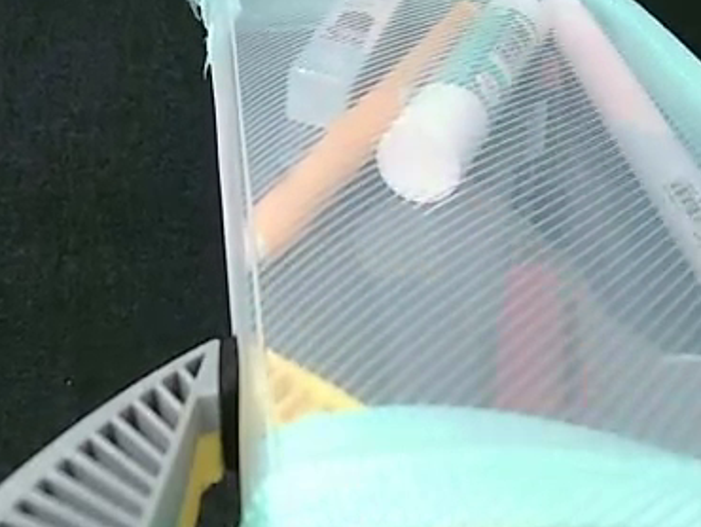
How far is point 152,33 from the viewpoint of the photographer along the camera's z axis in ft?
0.97

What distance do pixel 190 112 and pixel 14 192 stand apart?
0.06 metres

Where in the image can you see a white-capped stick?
[442, 127]

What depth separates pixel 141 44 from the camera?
29.4 cm

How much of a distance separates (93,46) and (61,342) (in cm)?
10.6

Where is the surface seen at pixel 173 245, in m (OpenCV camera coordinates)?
(-0.057, -0.006, 0.270)

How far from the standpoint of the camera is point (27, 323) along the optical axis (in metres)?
0.26

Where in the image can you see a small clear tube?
[338,42]

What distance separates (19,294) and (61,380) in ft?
0.10

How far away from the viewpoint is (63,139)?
28.3 centimetres

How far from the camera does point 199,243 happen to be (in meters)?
0.27

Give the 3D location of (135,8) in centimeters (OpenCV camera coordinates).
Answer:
(-7.6, -9.1, 29.9)

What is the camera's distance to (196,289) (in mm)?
265

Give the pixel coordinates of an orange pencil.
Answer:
[347, 148]

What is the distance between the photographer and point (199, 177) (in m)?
0.28

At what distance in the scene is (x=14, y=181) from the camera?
278 mm

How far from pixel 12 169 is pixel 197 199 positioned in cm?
6.5
